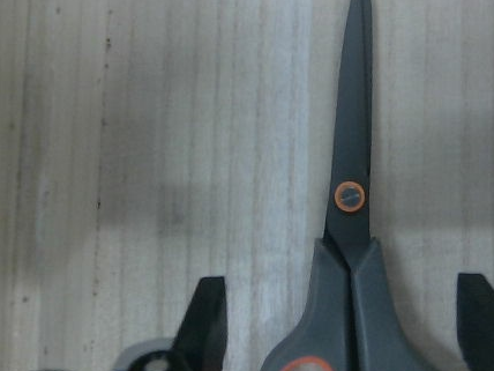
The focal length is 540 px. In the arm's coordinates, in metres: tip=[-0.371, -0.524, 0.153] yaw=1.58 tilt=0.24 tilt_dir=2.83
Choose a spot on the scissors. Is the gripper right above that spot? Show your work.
Scissors: pixel (349, 333)
Where the gripper would land: (328, 285)
Offset right in the image ≈ 0.007 m
Offset up in the image ≈ -0.016 m
Image right, in the arm's axes = (cos(yaw), sin(yaw)) = (cos(1.58), sin(1.58)) = (-0.009, 1.000)
Image up, in the arm's axes = (-sin(yaw), cos(yaw)) = (-1.000, -0.009)
Move = offset right × image right + offset up × image up = 0.007 × (-0.009, 1.000) + (-0.016) × (-1.000, -0.009) = (0.016, 0.007) m
Goal = tip + move = (-0.371, -0.524) + (0.016, 0.007) = (-0.355, -0.517) m
Length of the move = √(0.016² + 0.007²) = 0.017 m
Lined up (within 0.02 m)? 0.017 < 0.02, so yes
